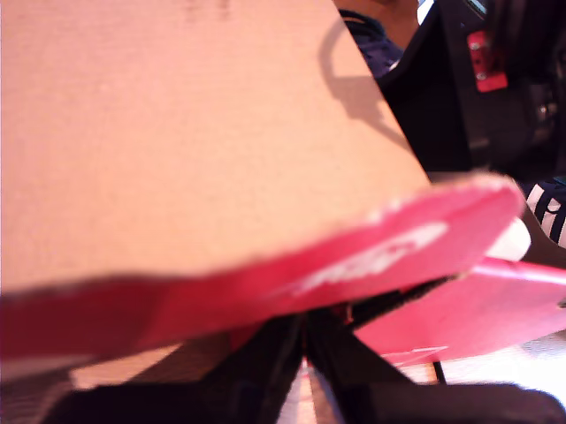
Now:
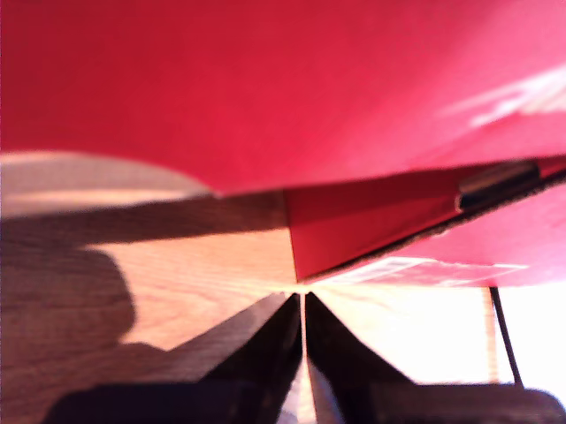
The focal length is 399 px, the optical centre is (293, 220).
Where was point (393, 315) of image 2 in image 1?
hidden
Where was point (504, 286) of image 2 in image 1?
[443, 360]
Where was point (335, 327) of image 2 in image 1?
on the gripper
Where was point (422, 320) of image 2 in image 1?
hidden
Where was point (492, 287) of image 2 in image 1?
[435, 362]
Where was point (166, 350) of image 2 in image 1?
out of view
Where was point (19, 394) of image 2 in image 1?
out of view
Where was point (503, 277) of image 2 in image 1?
[437, 354]
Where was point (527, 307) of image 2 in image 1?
[471, 377]
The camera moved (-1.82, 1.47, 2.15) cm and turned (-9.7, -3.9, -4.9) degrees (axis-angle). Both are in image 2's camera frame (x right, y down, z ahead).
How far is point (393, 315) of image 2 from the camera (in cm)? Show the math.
Same point in image 1: hidden, so can't triangulate
Depth ≈ 18.2 cm
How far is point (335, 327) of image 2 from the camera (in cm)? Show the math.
Same point in image 1: it moves with the camera, so can't triangulate
Depth ≈ 10.3 cm
